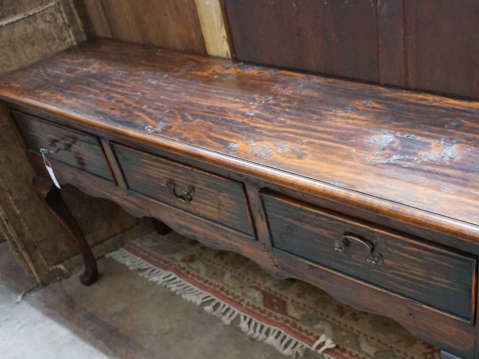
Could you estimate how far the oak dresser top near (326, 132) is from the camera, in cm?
165.2 cm.

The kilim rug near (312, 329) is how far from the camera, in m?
2.314 m.

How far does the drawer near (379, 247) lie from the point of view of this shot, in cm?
150.5 cm.

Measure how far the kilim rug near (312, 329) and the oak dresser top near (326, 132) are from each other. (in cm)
84.2 cm.

